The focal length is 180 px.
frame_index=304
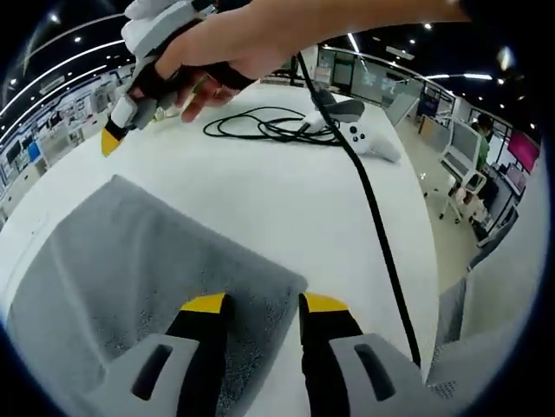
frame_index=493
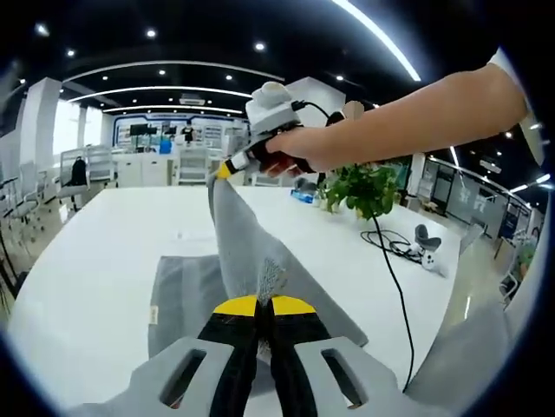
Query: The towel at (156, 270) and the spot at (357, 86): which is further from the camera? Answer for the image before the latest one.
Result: Probably the spot at (357, 86).
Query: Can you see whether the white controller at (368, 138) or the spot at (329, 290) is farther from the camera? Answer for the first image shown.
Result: The white controller at (368, 138) is the more distant one.
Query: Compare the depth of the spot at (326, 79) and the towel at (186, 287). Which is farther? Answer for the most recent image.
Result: Looks like the spot at (326, 79).
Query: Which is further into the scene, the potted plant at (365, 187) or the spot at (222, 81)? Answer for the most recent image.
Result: The spot at (222, 81), I'd say.
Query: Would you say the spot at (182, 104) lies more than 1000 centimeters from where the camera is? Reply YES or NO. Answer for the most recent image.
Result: NO
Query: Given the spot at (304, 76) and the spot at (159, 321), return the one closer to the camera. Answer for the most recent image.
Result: The spot at (159, 321) is closer.
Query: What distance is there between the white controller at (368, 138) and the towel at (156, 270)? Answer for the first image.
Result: roughly 37 centimeters
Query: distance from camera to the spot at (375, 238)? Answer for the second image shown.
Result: Close to 69 centimeters.
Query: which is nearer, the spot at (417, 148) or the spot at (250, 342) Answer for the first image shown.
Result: That would be the spot at (250, 342).
